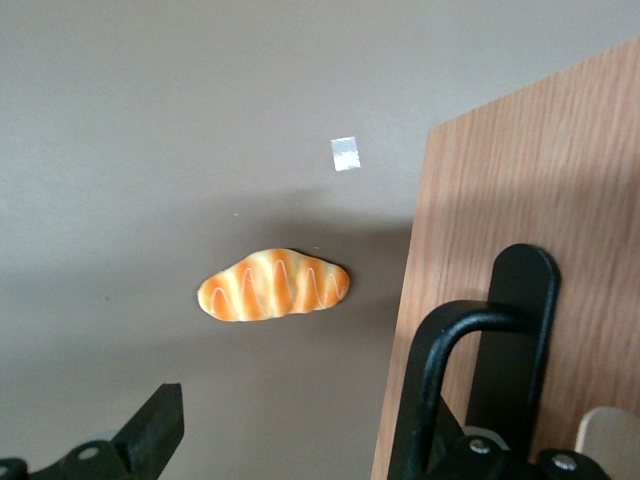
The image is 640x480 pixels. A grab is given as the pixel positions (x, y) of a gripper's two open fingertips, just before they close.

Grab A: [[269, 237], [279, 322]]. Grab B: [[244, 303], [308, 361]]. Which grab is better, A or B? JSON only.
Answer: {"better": "A", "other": "finger_hits_object"}

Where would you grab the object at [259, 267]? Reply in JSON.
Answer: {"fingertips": [[270, 236], [281, 323]]}

